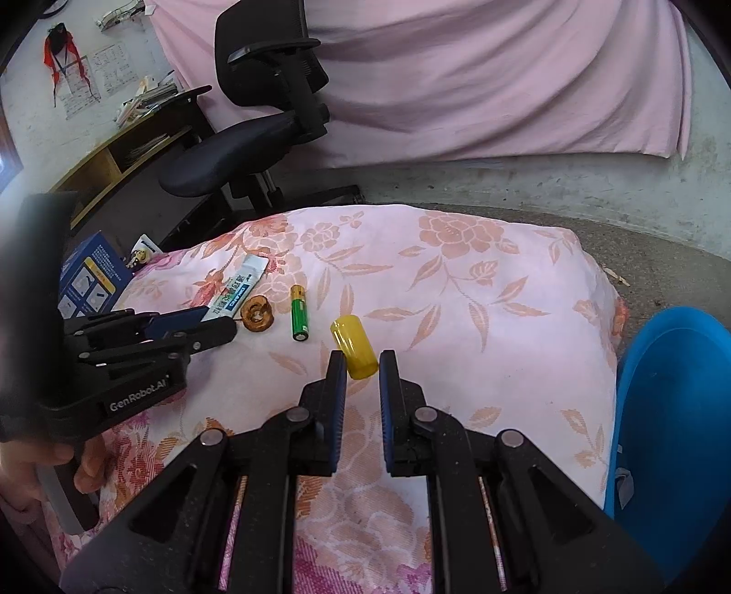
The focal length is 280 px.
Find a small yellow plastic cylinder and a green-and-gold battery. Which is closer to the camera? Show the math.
Small yellow plastic cylinder: at (351, 339), depth ~ 13.0 cm
Green-and-gold battery: at (300, 332), depth ~ 17.0 cm
Depths: 13.0 < 17.0
Answer: small yellow plastic cylinder
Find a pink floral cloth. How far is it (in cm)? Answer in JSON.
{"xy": [503, 320], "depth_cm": 14.4}
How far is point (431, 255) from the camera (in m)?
0.19
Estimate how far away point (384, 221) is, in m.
0.23
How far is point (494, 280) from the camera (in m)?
0.17
